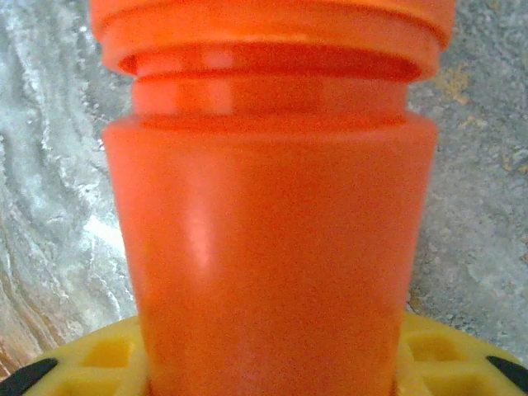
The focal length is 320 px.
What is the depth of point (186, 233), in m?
0.046
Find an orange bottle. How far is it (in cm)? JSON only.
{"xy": [270, 160], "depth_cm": 4.2}
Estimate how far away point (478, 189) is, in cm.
8.0
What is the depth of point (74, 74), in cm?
8.9
